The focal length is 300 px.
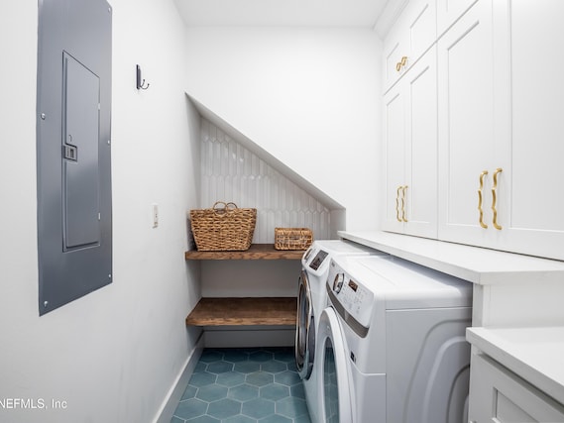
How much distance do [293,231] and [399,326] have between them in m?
1.31

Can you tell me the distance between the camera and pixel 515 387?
63cm

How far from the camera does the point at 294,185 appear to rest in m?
2.44

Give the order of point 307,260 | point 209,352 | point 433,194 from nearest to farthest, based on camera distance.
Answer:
point 433,194
point 307,260
point 209,352

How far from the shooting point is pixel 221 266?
2416 mm

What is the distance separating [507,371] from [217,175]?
2.09 m

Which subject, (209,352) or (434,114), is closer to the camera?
(434,114)

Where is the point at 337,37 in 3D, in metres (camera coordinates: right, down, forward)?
(0.37, -1.17, 2.00)

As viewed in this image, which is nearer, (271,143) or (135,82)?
(135,82)

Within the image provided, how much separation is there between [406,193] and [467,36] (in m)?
0.78

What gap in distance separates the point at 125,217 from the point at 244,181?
135cm

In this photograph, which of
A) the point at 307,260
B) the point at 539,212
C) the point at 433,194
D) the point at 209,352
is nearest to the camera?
the point at 539,212

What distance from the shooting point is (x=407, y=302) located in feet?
2.74

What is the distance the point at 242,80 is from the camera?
77.3 inches

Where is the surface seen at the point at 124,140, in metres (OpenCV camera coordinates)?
(-0.59, -0.27, 1.10)

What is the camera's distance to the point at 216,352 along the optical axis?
230 cm

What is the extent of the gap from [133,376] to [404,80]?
1955 millimetres

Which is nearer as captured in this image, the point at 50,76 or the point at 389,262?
the point at 50,76

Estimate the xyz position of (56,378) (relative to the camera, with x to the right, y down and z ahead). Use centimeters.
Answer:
(-57, 42, 73)

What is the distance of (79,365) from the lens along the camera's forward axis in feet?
2.71

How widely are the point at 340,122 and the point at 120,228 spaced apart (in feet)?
4.98

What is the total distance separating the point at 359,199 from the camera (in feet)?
6.70

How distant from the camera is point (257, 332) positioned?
2.37 m
